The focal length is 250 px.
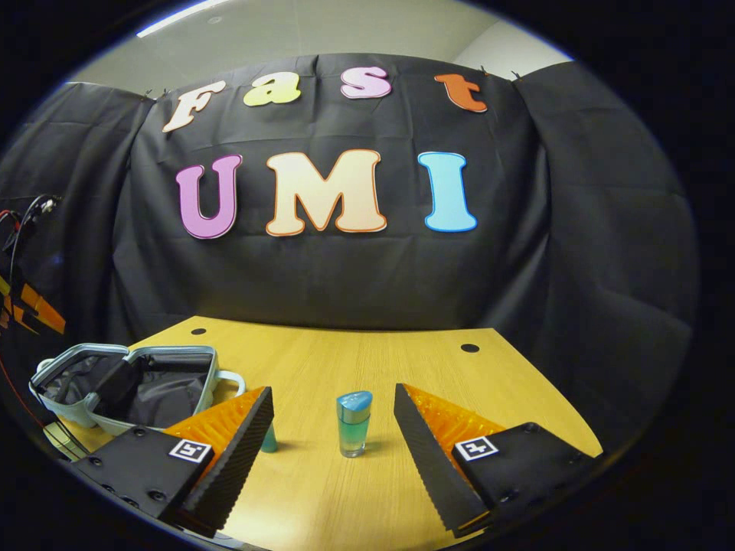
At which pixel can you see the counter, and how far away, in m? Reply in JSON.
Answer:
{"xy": [380, 360], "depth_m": 0.606}

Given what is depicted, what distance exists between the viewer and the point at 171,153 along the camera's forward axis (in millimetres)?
647

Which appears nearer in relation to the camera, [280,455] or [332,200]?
[280,455]

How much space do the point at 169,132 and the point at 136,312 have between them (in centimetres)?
96.0

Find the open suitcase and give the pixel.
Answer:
[132, 383]

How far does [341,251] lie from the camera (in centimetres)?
74.0

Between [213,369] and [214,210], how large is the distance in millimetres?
608

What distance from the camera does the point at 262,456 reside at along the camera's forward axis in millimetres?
257

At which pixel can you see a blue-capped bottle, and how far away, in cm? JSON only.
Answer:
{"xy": [353, 423], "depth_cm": 25.6}

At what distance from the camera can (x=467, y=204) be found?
73.8cm

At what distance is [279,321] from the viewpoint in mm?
778

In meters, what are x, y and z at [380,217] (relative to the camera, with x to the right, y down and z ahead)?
(0.044, -0.201, 0.735)

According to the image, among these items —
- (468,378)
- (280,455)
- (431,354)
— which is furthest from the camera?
(431,354)

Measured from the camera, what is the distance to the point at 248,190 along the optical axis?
27.74 inches

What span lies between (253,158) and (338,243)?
468 mm

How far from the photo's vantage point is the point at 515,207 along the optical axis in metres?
0.739

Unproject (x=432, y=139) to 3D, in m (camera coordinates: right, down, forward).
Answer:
(0.250, -0.544, 0.724)

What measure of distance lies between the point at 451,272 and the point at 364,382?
471 mm

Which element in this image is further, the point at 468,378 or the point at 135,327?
the point at 135,327

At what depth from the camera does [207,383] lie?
33.3 cm
